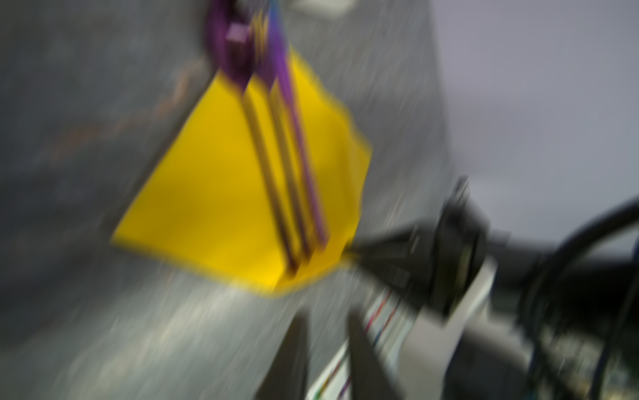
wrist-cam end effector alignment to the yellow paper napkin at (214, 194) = 7.9 cm left, 1.5 cm up.
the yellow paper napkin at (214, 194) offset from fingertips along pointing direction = 8.9 cm.
